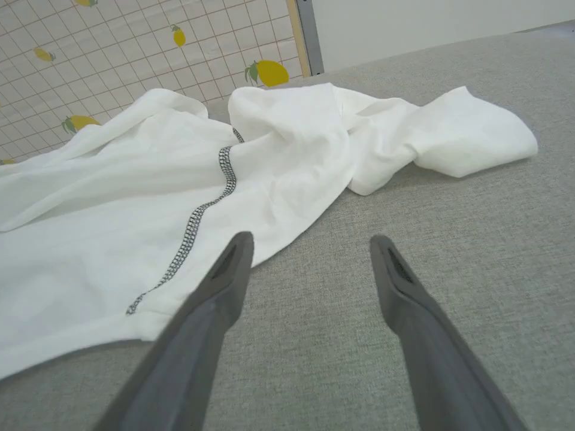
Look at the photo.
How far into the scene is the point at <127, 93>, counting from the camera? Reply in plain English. The point at <127, 93> sits about 86.1 centimetres away.
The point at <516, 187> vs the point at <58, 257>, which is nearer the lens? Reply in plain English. That would be the point at <516, 187>.
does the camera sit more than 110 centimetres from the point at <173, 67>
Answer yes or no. no
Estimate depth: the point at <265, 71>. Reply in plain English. 83.4 centimetres from the camera.
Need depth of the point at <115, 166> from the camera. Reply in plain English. Estimated at 23.4 centimetres.
